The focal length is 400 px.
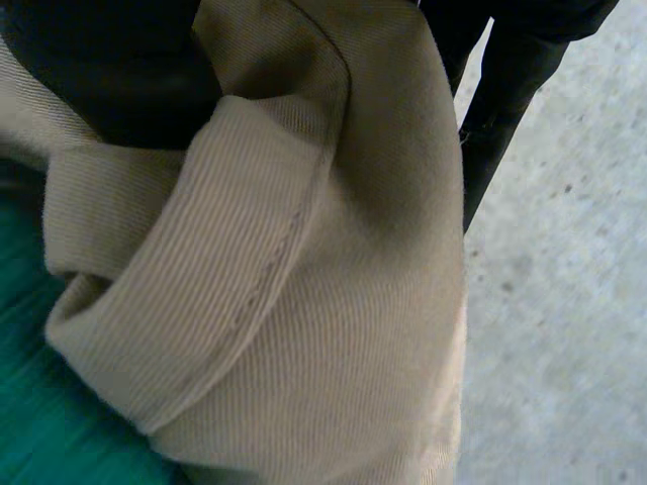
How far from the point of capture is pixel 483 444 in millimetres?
437

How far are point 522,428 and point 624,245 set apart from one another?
24.3cm

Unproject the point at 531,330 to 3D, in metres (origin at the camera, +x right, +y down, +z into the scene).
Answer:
(0.242, 0.105, 0.453)

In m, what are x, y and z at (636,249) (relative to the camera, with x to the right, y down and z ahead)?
(0.367, 0.011, 0.458)

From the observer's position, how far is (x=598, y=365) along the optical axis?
44.0 centimetres

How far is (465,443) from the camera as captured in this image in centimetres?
43.8

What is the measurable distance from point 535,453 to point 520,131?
0.374 m

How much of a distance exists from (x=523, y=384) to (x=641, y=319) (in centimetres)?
15.2

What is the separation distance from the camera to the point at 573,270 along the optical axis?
46.0 centimetres

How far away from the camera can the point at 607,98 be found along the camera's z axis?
49.2 cm

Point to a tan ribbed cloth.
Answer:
(302, 302)

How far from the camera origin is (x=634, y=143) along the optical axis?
0.479 m

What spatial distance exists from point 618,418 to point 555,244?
0.199 meters

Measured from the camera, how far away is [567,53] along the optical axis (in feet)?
1.662

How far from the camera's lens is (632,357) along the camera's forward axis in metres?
0.439
